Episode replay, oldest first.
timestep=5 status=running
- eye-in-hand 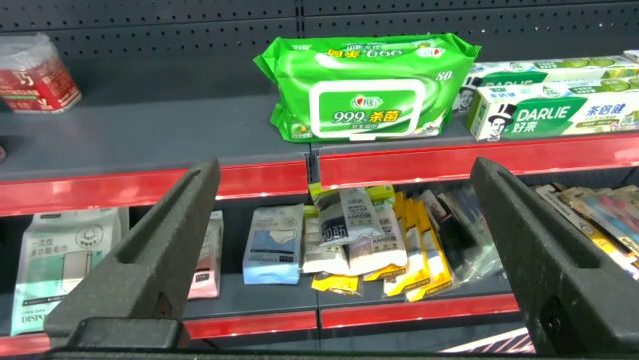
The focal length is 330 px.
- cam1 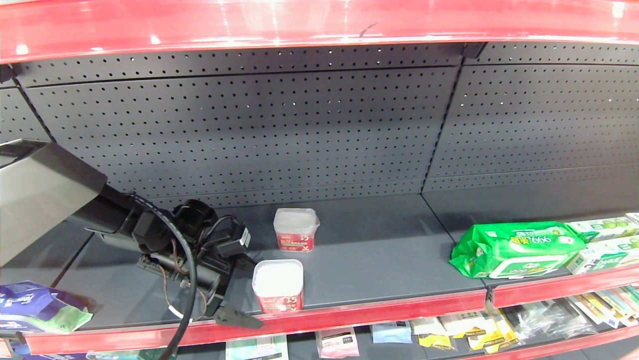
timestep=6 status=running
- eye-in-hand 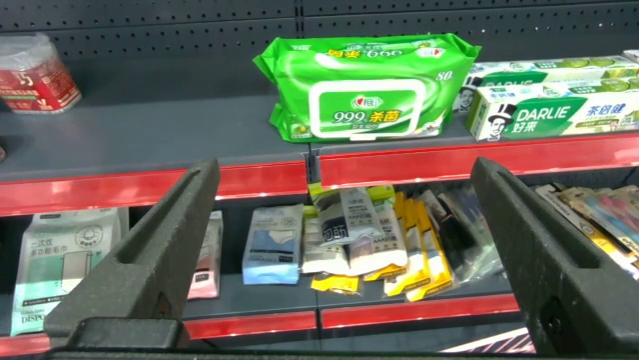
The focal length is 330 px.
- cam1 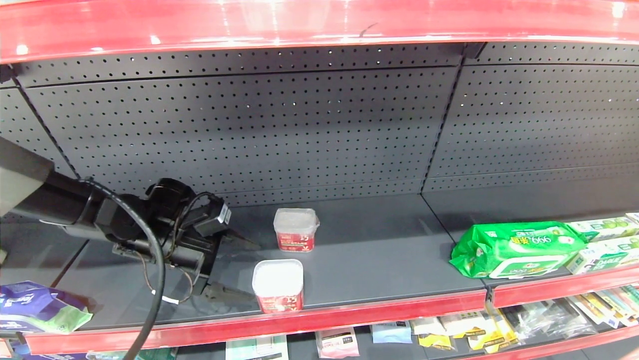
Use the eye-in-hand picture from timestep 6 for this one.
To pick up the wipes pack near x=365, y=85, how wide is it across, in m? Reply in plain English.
To fit around the wipes pack near x=365, y=85, the fingers should spread 0.09 metres.
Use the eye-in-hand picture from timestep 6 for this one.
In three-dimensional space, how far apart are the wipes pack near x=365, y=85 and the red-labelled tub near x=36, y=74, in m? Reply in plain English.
The segment joining the wipes pack near x=365, y=85 and the red-labelled tub near x=36, y=74 has a length of 0.40 metres.
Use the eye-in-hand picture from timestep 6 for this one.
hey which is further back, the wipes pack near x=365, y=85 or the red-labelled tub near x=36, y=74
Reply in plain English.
From the camera's viewpoint, the farther of the wipes pack near x=365, y=85 and the red-labelled tub near x=36, y=74 is the red-labelled tub.
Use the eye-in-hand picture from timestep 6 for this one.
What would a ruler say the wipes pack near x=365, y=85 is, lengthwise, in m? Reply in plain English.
In the real world, the longest dimension of the wipes pack near x=365, y=85 is about 0.15 metres.
